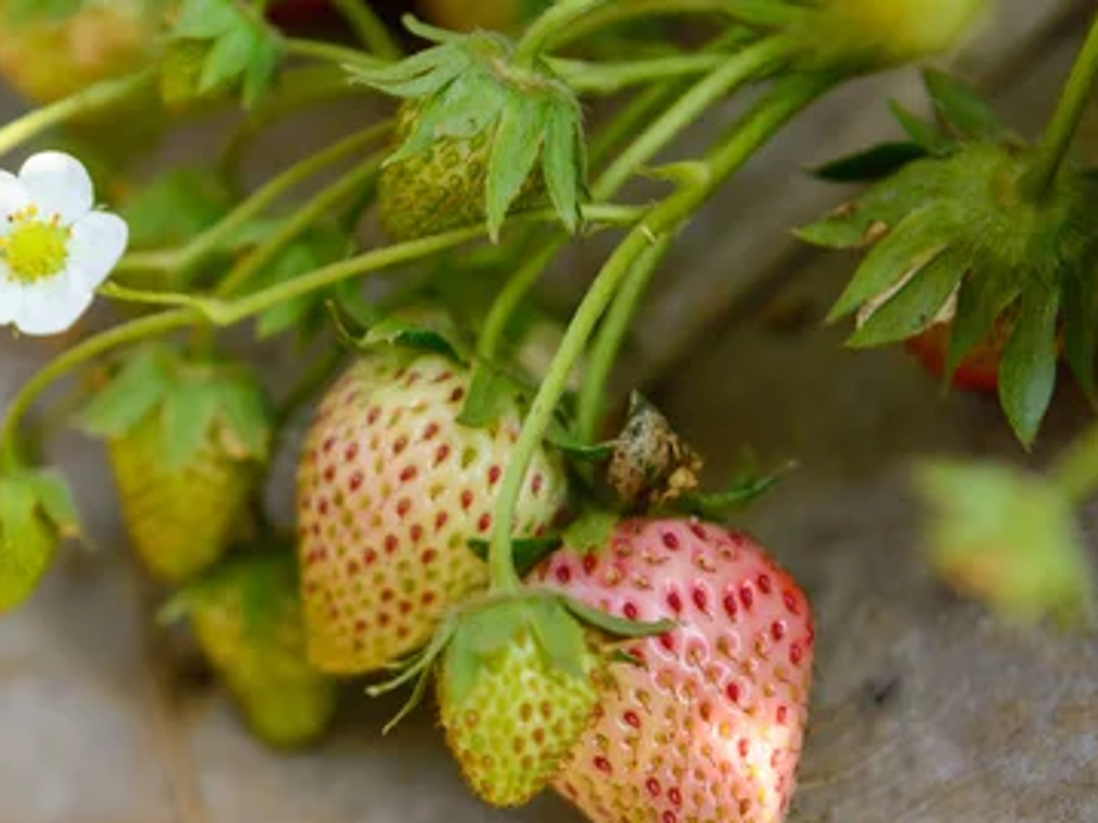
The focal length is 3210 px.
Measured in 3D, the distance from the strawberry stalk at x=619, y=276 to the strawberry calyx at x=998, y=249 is 3.8 centimetres.
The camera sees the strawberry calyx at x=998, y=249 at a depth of 32.3 centimetres.
